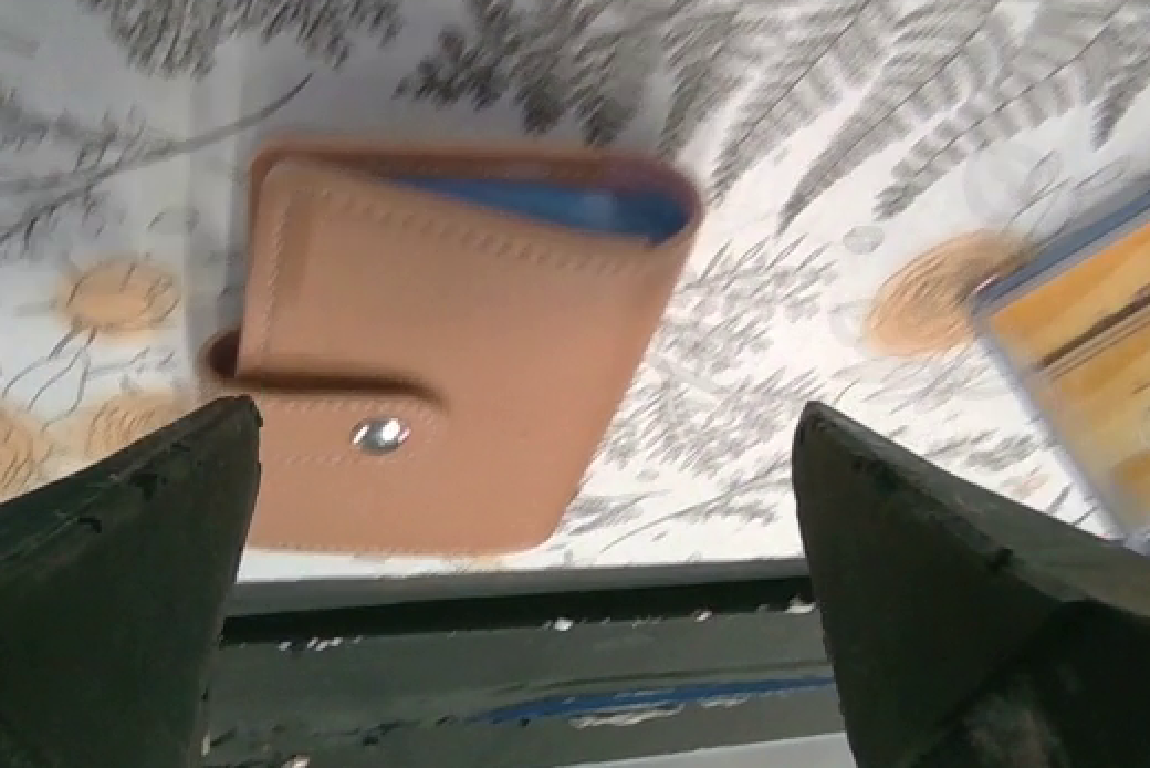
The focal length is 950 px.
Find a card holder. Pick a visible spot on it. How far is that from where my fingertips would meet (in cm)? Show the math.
Where the fingertips would meet: at (517, 415), depth ≈ 14.9 cm
Card holder: at (441, 353), depth ≈ 16.7 cm
Forward = object depth − fingertip depth = 16.7 − 14.9 = 1.8 cm
Right of the fingertips ≈ -1.4 cm
Down from the fingertips ≈ -0.9 cm
Distance = √(forward² + right² + down²) = √(1.8² + (-1.4)² + (-0.9)²) = 2.5 cm
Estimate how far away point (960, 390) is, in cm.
24.7
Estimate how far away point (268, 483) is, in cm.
18.2
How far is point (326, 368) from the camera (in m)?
0.17
